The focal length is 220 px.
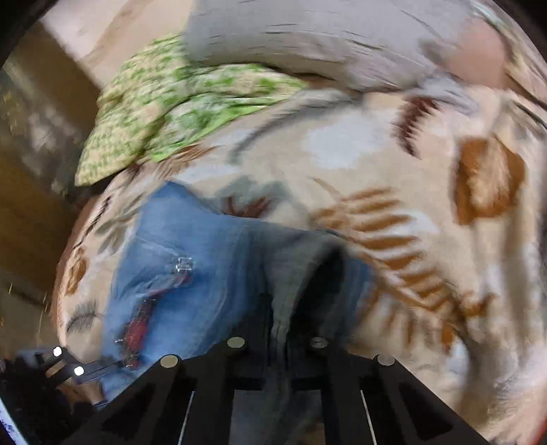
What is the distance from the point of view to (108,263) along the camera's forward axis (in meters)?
0.284

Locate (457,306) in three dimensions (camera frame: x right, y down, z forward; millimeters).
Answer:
(125, 53, 100)

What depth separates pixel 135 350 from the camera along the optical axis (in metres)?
0.125

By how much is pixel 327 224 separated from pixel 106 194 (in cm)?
58.8

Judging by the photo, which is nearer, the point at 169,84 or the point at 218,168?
the point at 218,168

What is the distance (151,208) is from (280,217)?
0.128m

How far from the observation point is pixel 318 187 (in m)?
0.206

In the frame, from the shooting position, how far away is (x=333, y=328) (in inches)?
4.69

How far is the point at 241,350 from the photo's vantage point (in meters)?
0.069

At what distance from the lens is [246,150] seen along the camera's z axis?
285mm

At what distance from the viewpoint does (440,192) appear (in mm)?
153

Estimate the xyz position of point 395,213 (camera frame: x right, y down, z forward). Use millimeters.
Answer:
(103, -9, 164)

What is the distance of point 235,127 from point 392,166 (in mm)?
255

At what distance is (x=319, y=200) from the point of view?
197 millimetres

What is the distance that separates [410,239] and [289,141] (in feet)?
0.596

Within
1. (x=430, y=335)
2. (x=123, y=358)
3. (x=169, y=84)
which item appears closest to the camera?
(x=430, y=335)

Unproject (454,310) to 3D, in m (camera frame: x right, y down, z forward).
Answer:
(0.124, 0.056, 0.100)

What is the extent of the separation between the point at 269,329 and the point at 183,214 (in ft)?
0.410

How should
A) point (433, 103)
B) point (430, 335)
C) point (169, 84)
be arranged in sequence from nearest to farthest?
point (430, 335) → point (433, 103) → point (169, 84)

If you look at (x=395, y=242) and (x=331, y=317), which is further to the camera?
(x=395, y=242)

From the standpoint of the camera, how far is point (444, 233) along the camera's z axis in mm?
134

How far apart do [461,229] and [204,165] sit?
0.324 m

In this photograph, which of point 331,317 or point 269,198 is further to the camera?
point 269,198
